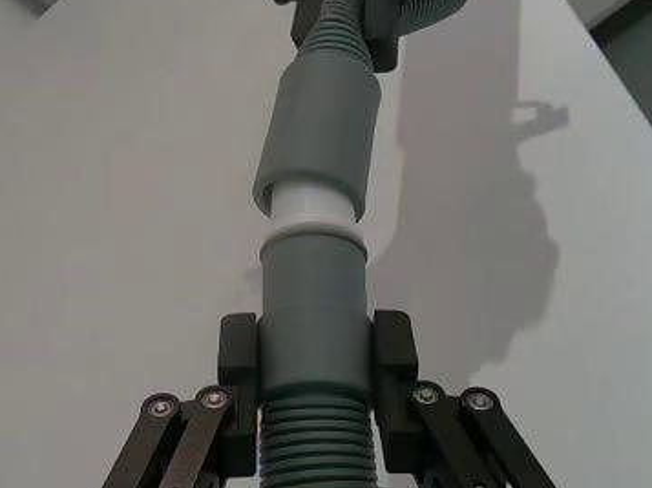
### In terms of distance to the camera, which is greater: the point at (386, 178) or the point at (346, 390)?
The point at (386, 178)

### Depth reading at the point at (428, 218) (millimeters)?
374 millimetres

### In terms of depth, which comes first from the camera: the point at (59, 214) or the point at (572, 439)?
The point at (572, 439)

### Distance of the point at (346, 390) relative to the point at (572, 439) (millimeters)?
162 millimetres

### How far is the point at (320, 322) from the point at (386, 178) (millimeters)?
252 millimetres

### please estimate depth for the point at (320, 322)
(in millimeters)
160 millimetres

### Estimate the distance from the camera to the point at (176, 435). (in millimeters)
145 millimetres

